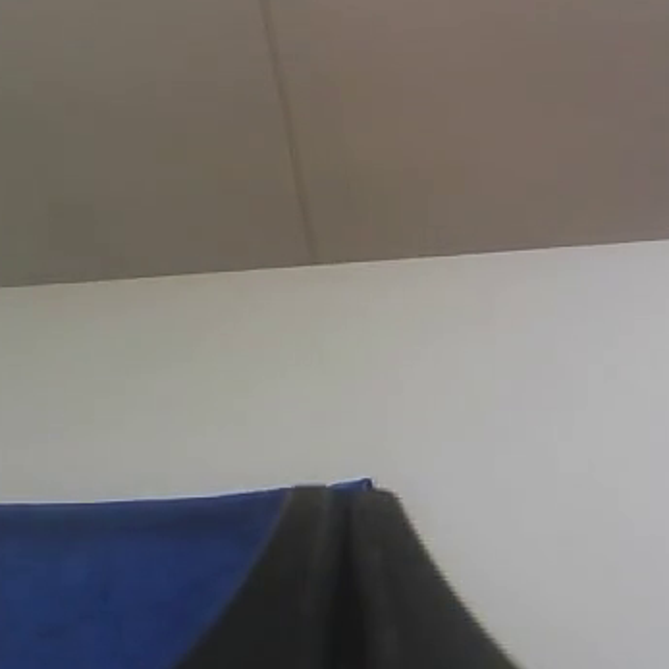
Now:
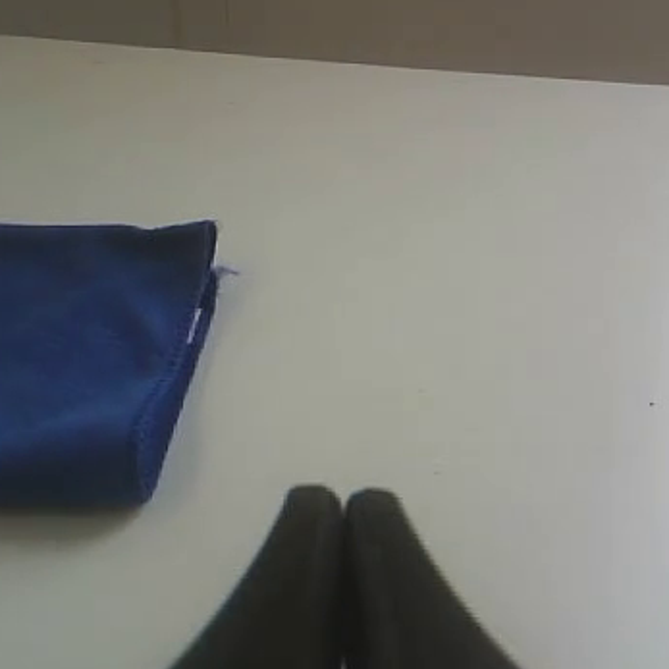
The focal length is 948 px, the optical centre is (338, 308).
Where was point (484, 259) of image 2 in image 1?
[629, 474]
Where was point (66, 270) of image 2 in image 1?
[250, 546]
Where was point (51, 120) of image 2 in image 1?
[213, 373]
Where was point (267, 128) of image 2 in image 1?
[403, 349]
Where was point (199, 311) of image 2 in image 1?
hidden
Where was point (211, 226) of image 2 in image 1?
[369, 484]
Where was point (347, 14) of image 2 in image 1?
[460, 203]
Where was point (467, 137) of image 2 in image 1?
[593, 330]
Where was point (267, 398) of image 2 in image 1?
hidden
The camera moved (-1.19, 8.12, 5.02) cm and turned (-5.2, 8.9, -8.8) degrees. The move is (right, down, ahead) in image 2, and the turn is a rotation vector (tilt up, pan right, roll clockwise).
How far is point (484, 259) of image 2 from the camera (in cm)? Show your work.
Match in image 1: (629, 474)
Lens distortion: small
With the camera's turn undone = (629, 474) rotated by (5.2, -8.9, 8.8) degrees = (451, 412)
Parallax in y = 412 - 259 = 153 px
Pixels from centre = 412 - 308 = 104 px
Depth = (focal length · move down - pixels from centre · move ahead) / parallax = (948 · 8.12 - 104 · 5.02) / 153 = (7697.76 - 522.08) / 153 = 7175.68 / 153 = 46.9 cm
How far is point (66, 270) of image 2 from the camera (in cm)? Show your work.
Match in image 1: (250, 546)
Lens distortion: small
With the camera's turn undone = (250, 546) rotated by (5.2, -8.9, 8.8) degrees = (72, 434)
Parallax in y = 434 - 270 = 164 px
Pixels from centre = 434 - 308 = 126 px
Depth = (focal length · move down - pixels from centre · move ahead) / parallax = (948 · 8.12 - 126 · 5.02) / 164 = (7697.76 - 632.52) / 164 = 7065.24 / 164 = 43.1 cm
